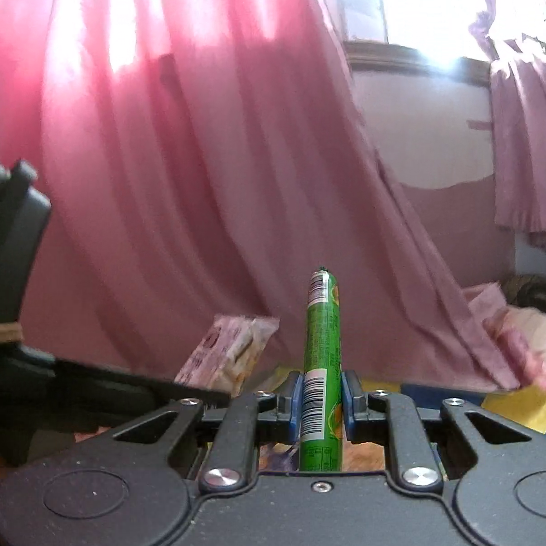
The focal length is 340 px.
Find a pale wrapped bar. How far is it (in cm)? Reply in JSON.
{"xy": [228, 353], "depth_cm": 22.6}
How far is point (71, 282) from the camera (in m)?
0.480
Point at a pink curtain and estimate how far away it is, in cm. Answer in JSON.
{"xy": [191, 176], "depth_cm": 49.9}
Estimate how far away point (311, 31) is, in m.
0.417
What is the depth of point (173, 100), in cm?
47.7
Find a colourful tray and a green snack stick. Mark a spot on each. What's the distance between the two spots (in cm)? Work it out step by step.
Colourful tray: at (518, 405), depth ≈ 29.2 cm
Green snack stick: at (321, 348), depth ≈ 14.2 cm
Difference in the image plane ≈ 21.9 cm
Depth difference = 29.2 − 14.2 = 15.0 cm
Straight-line distance = √(difference in the image plane² + depth difference²) = √(21.9² + 15.0²) = 26.5 cm
